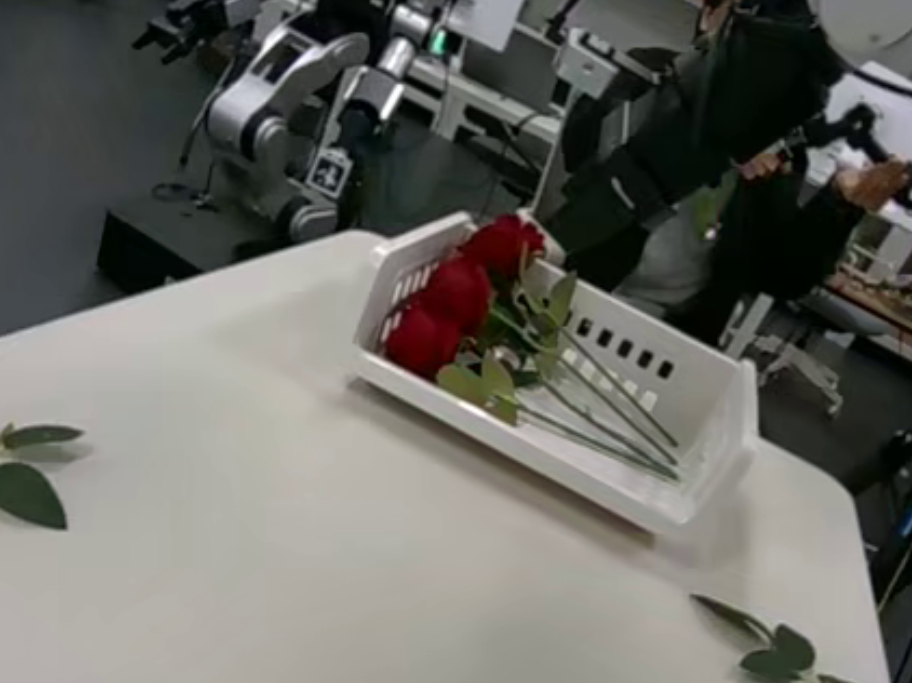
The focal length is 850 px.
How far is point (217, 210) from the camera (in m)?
2.597
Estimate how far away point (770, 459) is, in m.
1.047
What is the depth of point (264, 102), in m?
2.057
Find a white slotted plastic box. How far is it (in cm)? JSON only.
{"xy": [718, 394], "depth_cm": 91.2}
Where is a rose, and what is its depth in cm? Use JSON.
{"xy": [506, 245], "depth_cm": 86.4}
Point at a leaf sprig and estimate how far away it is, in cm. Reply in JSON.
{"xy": [783, 658], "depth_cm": 66.0}
